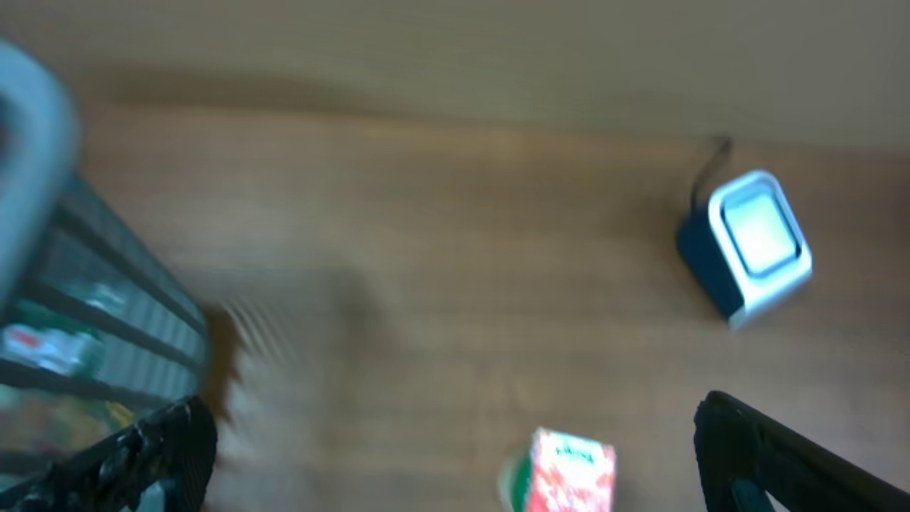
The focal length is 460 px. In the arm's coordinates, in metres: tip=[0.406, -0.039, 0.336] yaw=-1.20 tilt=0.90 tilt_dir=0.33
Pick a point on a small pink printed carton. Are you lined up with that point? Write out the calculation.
Small pink printed carton: at (573, 474)
Going straight down, the gripper lands at: (435, 461)
Error right in the picture ~ 0.091 m
Error up in the picture ~ -0.011 m
Picture right, in the arm's axes = (cos(yaw), sin(yaw)) = (cos(-1.20), sin(-1.20)) = (0.362, -0.932)
Picture up, in the arm's axes = (-sin(yaw), cos(yaw)) = (0.932, 0.362)
Move = error right * picture right + error up * picture up = 0.091 * (0.362, -0.932) + (-0.011) * (0.932, 0.362) = (0.023, -0.089) m
Target = tip + move = (0.406, -0.039) + (0.023, -0.089) = (0.429, -0.128) m
Distance to move = sqrt(0.023**2 + (-0.089)**2) = 0.092 m
Lined up (within 0.02 m)? 0.092 >= 0.02, so no
